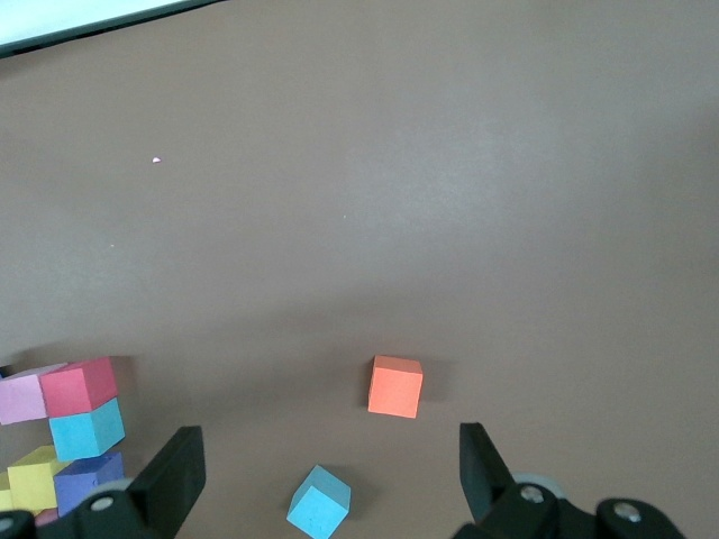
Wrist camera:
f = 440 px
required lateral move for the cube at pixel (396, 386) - right
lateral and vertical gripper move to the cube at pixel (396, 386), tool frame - right by 57 mm, down by 131 mm
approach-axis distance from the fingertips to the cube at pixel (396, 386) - 373 mm
